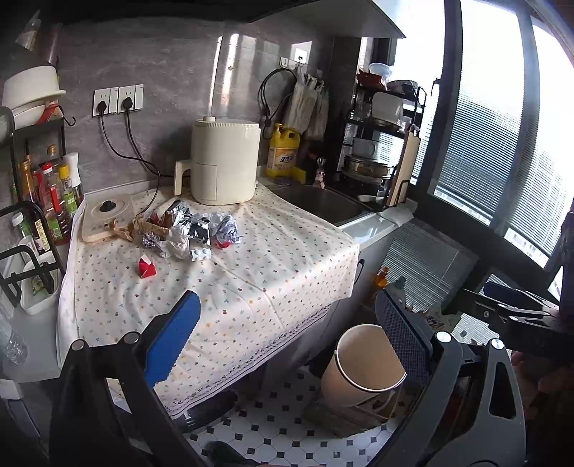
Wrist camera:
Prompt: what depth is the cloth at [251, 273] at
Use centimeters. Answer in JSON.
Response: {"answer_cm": 43}

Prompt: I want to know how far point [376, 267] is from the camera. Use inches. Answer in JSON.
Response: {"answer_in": 36}

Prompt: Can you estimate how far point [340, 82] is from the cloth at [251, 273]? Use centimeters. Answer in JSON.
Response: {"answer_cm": 98}

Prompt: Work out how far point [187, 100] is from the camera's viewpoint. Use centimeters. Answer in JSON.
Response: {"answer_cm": 61}

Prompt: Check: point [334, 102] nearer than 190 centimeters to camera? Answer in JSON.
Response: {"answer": true}

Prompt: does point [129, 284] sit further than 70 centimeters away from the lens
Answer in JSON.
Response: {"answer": false}

